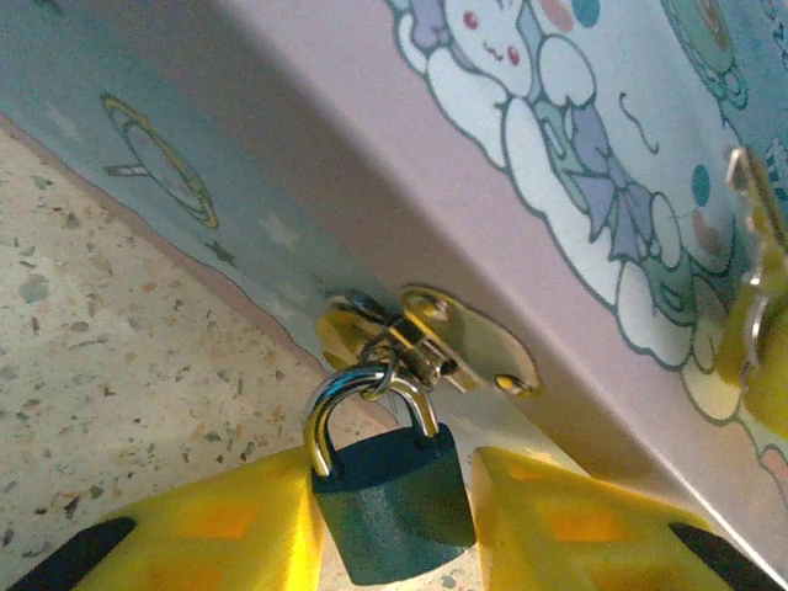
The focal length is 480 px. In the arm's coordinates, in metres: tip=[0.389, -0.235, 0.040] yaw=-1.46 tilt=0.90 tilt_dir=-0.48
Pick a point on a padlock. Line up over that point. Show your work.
Padlock: at (393, 498)
Where the gripper would land: (400, 470)
Gap right in the image ≈ -0.008 m
Gap up in the image ≈ -0.003 m
Image right, in the arm's axes = (cos(yaw), sin(yaw)) = (cos(-1.46), sin(-1.46)) = (0.111, -0.994)
Image up, in the arm's axes = (-sin(yaw), cos(yaw)) = (0.994, 0.111)
Move = gap right × image right + gap up × image up = -0.008 × (0.111, -0.994) + (-0.003) × (0.994, 0.111) = (-0.004, 0.008) m
Target = tip + move = (0.389, -0.235) + (-0.004, 0.008) = (0.385, -0.227) m
Length of the move = √((-0.004)² + 0.008²) = 0.009 m
Lined up before moving (within 0.02 m)? 0.009 < 0.02, so yes
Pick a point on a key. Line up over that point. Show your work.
Key: at (747, 184)
Where the gripper would land: (400, 470)
Gap right in the image ≈ -0.001 m
Gap up in the image ≈ 0.034 m
Image right, in the arm's axes = (cos(yaw), sin(yaw)) = (cos(-1.46), sin(-1.46)) = (0.111, -0.994)
Image up, in the arm's axes = (-sin(yaw), cos(yaw)) = (0.994, 0.111)
Move = gap right × image right + gap up × image up = -0.001 × (0.111, -0.994) + 0.034 × (0.994, 0.111) = (0.034, 0.005) m
Target = tip + move = (0.389, -0.235) + (0.034, 0.005) = (0.423, -0.230) m
Length of the move = √(0.034² + 0.005²) = 0.034 m
Lined up before moving (within 0.02 m)? 0.034 ≥ 0.02, so no
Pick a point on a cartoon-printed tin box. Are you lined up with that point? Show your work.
Cartoon-printed tin box: at (579, 148)
Where the gripper would land: (400, 470)
Gap right in the image ≈ -0.009 m (measured parallel to the ground, though from here the point appears right of the landing spot)
Gap up in the image ≈ 0.042 m
Image right, in the arm's axes = (cos(yaw), sin(yaw)) = (cos(-1.46), sin(-1.46)) = (0.111, -0.994)
Image up, in the arm's axes = (-sin(yaw), cos(yaw)) = (0.994, 0.111)
Move = gap right × image right + gap up × image up = -0.009 × (0.111, -0.994) + 0.042 × (0.994, 0.111) = (0.041, 0.014) m
Target = tip + move = (0.389, -0.235) + (0.041, 0.014) = (0.430, -0.221) m
Length of the move = √(0.041² + 0.014²) = 0.043 m
Lined up (within 0.02 m)? 0.043 ≥ 0.02, so no
